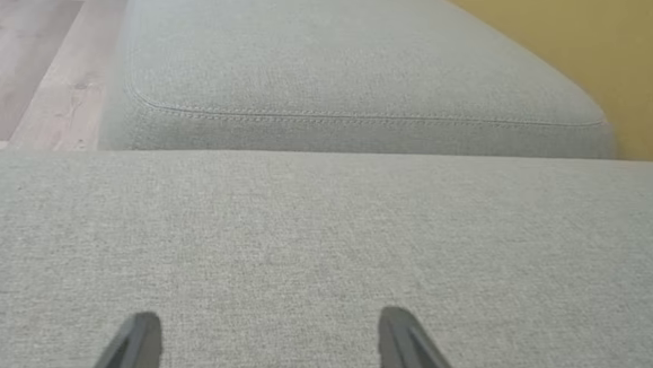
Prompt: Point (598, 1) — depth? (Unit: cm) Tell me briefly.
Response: Point (598, 1) sits 77.5 centimeters from the camera.

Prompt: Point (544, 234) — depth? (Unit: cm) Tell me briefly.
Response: Point (544, 234) sits 30.5 centimeters from the camera.

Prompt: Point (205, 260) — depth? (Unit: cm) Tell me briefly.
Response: Point (205, 260) sits 24.6 centimeters from the camera.

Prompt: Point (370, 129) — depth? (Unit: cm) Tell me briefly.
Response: Point (370, 129) sits 56.3 centimeters from the camera.

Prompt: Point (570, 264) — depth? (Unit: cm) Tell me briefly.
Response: Point (570, 264) sits 28.0 centimeters from the camera.

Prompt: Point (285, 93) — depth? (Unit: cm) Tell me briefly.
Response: Point (285, 93) sits 55.5 centimeters from the camera.

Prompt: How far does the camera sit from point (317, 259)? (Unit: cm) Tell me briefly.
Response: The picture puts point (317, 259) at a depth of 25.6 centimeters.

